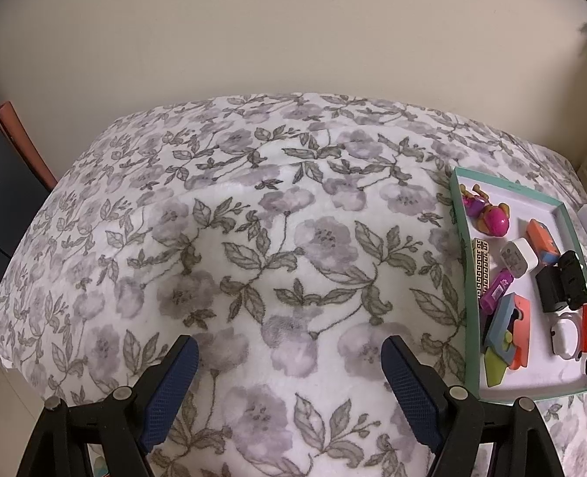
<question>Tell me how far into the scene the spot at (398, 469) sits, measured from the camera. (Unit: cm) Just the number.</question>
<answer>15.2</answer>
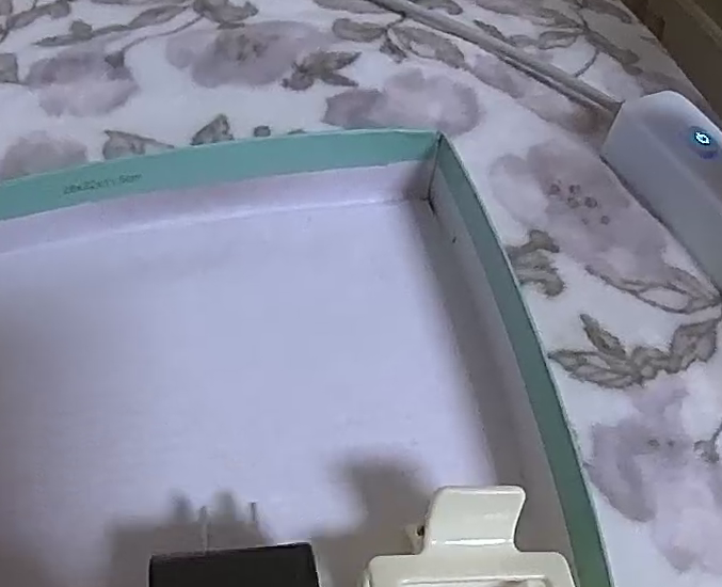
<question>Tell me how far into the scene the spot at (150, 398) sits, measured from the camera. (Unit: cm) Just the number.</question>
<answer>18.2</answer>
